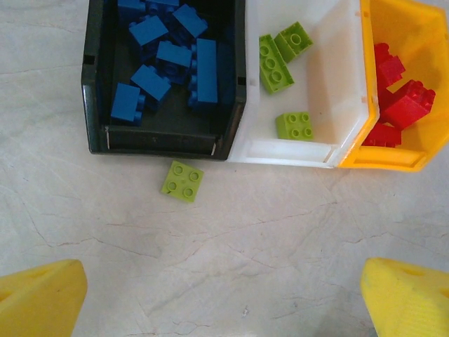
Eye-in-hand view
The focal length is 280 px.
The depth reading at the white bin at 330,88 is 11.5 inches.
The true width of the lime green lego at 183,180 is 1.2 inches.
